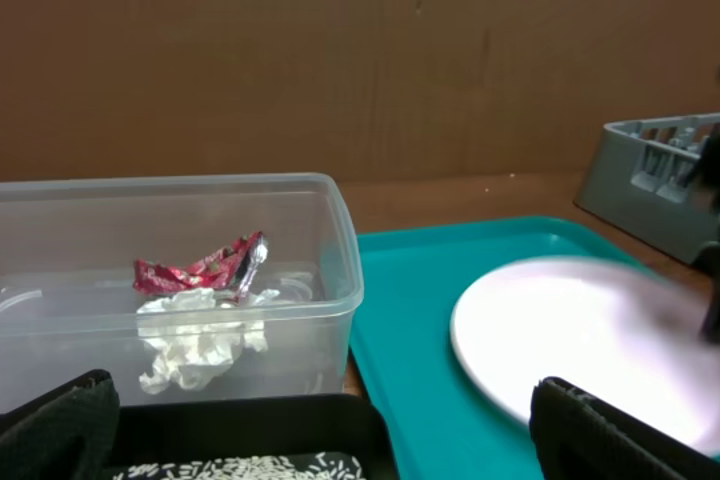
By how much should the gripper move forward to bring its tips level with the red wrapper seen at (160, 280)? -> 22.3 cm forward.
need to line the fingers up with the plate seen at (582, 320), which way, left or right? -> The answer is right.
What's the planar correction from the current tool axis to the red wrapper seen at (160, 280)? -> It's 13.2 cm to the left and 10.7 cm down in the gripper's frame.
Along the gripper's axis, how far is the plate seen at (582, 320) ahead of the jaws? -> 21.5 cm from the fingertips.
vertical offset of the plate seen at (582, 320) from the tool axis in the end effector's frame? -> The up/down move of the end effector in its own frame that lines it up with the plate seen at (582, 320) is 13.9 cm down.
